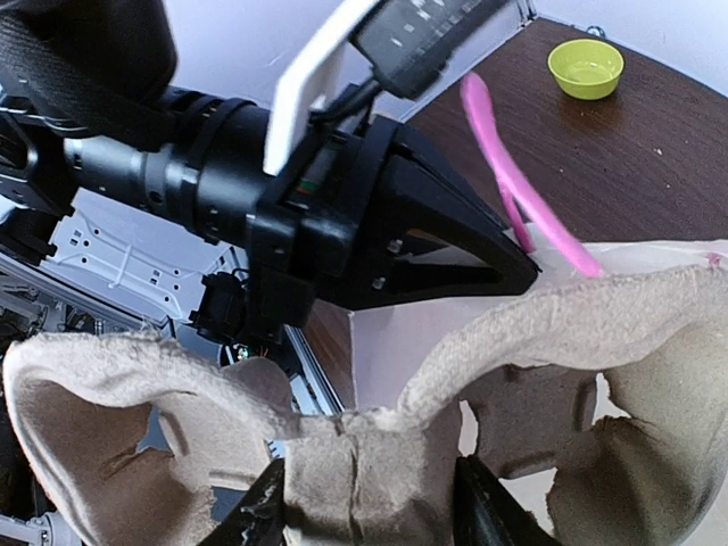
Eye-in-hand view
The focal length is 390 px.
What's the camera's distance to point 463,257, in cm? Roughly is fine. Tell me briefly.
Point 463,257 has a depth from the camera of 16 cm.
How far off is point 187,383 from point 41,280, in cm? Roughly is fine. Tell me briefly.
The 3D distance between point 41,280 and point 187,383 comes to 67 cm.
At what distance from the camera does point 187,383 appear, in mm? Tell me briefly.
From where the picture was taken, point 187,383 is about 66 mm away.
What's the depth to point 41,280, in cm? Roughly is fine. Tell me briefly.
The range from the camera to point 41,280 is 49 cm.
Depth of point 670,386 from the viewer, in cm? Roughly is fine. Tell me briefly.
In camera coordinates, point 670,386 has a depth of 8 cm.
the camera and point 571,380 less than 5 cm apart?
No.
